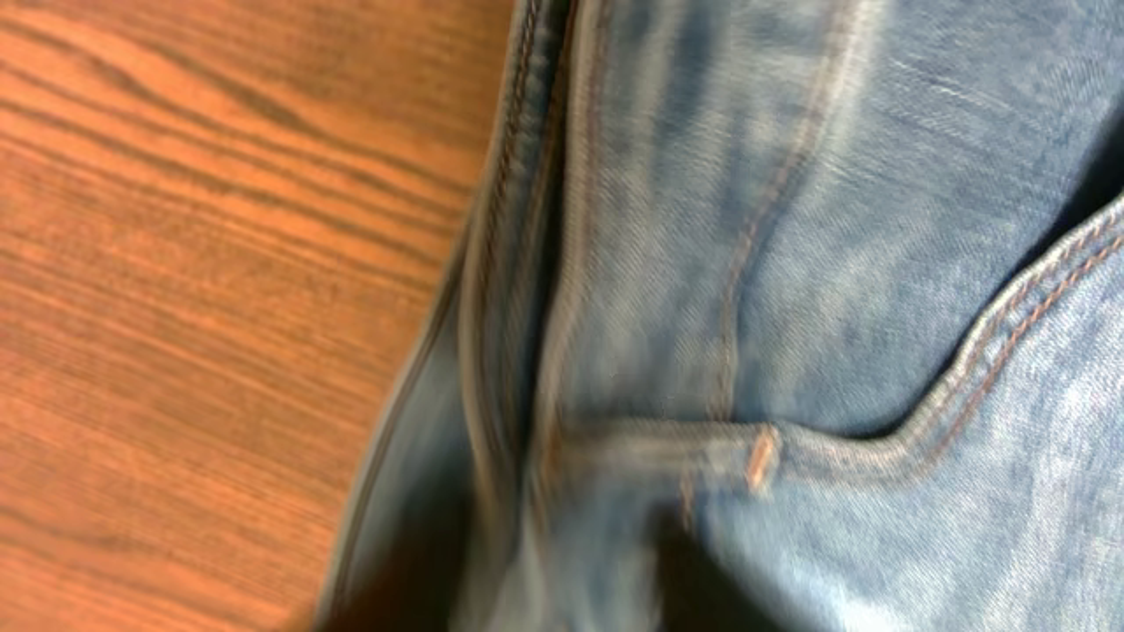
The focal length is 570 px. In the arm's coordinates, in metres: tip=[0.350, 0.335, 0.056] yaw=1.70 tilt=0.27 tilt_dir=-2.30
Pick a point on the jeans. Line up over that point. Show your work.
Jeans: at (770, 353)
Going straight down, the gripper lands at: (606, 377)
Gap right in the picture ≈ 0.044 m
Gap up in the picture ≈ 0.008 m
Picture right, in the arm's axes = (cos(yaw), sin(yaw)) = (cos(1.70), sin(1.70)) = (-0.129, 0.992)
Picture up, in the arm's axes = (-sin(yaw), cos(yaw)) = (-0.992, -0.129)
Move = gap right × picture right + gap up × picture up = 0.044 × (-0.129, 0.992) + 0.008 × (-0.992, -0.129) = (-0.014, 0.043) m
Target = tip + move = (0.350, 0.335) + (-0.014, 0.043) = (0.336, 0.378) m
Length of the move = √((-0.014)² + 0.043²) = 0.045 m
Lined up to begin with (within 0.02 m)? 0.045 ≥ 0.02, so no
